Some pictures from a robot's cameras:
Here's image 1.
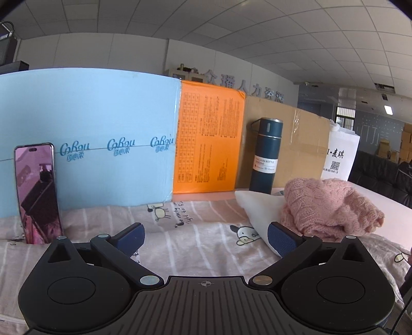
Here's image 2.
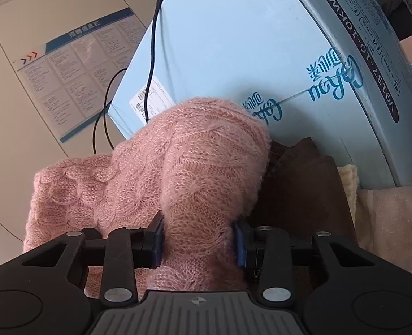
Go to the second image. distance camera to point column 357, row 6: 174 millimeters
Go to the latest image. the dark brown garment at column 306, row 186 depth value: 168 millimeters
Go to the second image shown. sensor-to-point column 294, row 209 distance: 164 millimeters
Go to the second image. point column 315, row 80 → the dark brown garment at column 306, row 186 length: 72 millimeters
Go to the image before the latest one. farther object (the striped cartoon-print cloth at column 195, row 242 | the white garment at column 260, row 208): The white garment
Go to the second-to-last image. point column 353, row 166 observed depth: 1491 millimeters
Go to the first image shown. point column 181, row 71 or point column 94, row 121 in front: Point column 94, row 121
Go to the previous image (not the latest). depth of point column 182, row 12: 2183 millimeters
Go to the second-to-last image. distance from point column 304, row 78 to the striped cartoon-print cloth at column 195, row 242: 5933 millimeters
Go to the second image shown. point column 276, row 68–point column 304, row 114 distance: 42 millimeters
